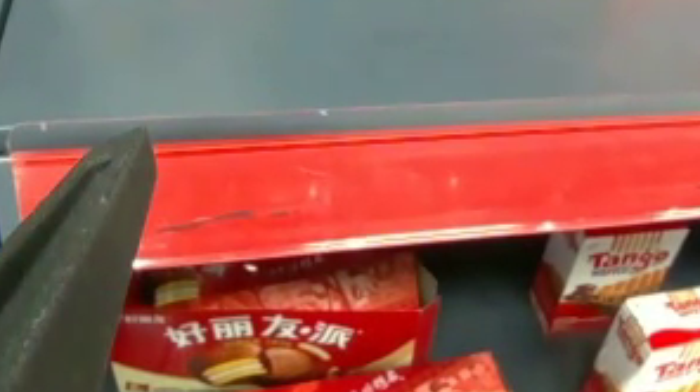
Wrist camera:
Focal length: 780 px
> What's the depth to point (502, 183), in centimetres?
26.7 cm
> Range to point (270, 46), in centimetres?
28.0 cm
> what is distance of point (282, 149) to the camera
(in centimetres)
25.0 cm
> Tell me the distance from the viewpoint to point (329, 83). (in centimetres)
26.4 cm
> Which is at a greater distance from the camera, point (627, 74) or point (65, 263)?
Point (627, 74)
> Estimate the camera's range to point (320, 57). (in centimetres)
27.4 cm
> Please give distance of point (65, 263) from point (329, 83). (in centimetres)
17.7 cm
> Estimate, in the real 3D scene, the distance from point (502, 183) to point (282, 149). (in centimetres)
7.7 cm
